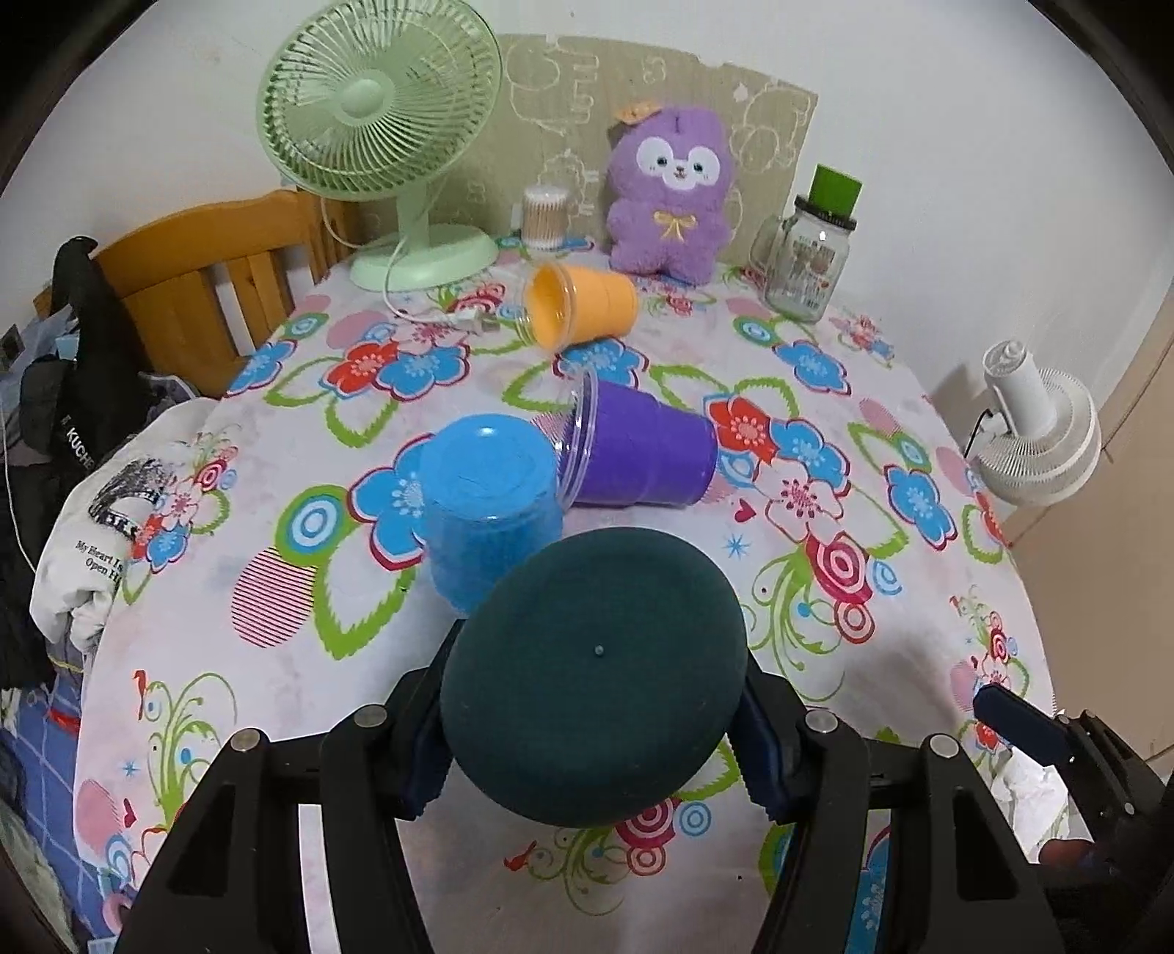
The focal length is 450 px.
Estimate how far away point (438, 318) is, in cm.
35.2
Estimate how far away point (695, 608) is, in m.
0.08
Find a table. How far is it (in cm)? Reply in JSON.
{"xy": [844, 624], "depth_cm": 22.7}
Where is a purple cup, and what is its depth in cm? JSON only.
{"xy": [646, 452], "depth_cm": 21.5}
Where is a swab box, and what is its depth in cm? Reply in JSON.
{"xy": [547, 213], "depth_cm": 44.3}
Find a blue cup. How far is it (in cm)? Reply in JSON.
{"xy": [489, 507], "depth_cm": 15.6}
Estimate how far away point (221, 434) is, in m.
0.26
